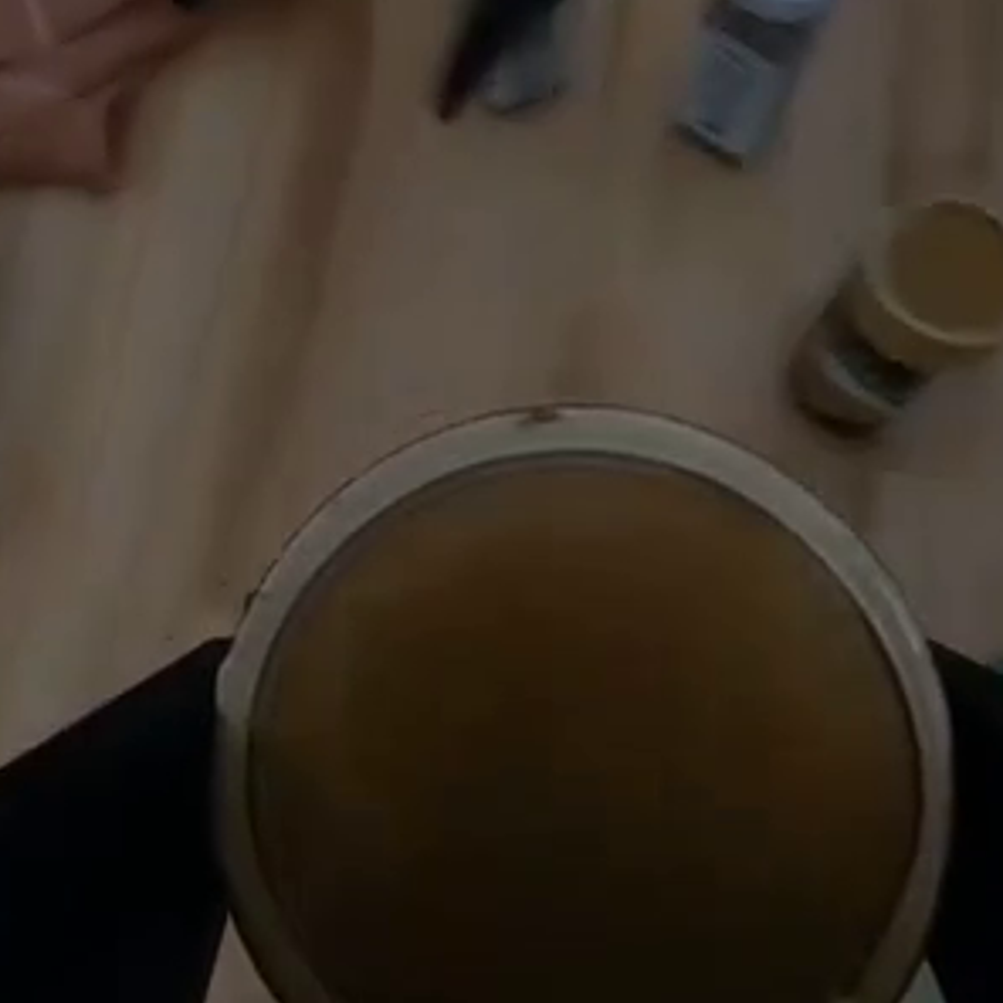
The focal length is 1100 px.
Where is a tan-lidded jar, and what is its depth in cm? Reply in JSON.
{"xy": [930, 303], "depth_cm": 36.9}
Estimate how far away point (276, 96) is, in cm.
52.3
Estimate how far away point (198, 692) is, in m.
0.089
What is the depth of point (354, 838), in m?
0.090
